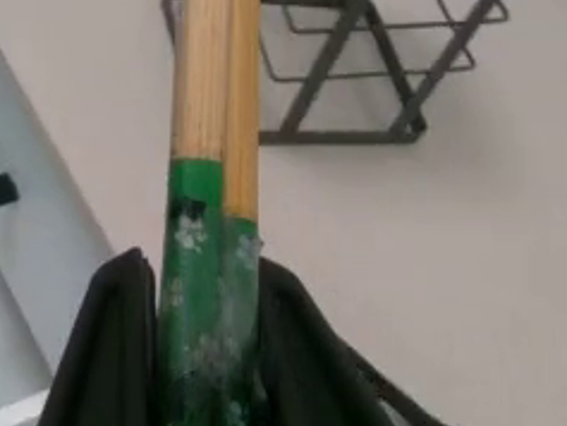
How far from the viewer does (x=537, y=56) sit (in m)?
0.64

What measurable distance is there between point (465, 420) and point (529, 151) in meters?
0.22

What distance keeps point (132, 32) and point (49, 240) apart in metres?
0.15

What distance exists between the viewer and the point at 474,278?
1.600ft

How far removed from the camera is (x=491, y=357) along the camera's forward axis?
46.0cm

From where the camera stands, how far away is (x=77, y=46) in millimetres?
455

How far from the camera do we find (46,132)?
41.7cm

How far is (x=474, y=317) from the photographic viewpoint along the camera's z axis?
0.47m

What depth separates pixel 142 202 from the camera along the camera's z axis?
414 millimetres

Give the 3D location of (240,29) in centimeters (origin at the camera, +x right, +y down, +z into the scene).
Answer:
(-0.7, -2.8, 12.3)

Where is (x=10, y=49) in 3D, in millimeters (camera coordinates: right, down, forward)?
(-155, -94, 435)

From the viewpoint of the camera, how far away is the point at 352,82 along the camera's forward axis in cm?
52.5

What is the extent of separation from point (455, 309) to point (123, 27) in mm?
257

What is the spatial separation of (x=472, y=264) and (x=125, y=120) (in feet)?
0.73

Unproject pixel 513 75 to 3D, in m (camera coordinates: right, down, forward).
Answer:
(0.159, -0.097, 0.613)

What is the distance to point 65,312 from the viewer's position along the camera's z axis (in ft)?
1.75

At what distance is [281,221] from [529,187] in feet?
0.64

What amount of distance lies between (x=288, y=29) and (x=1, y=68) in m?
0.19
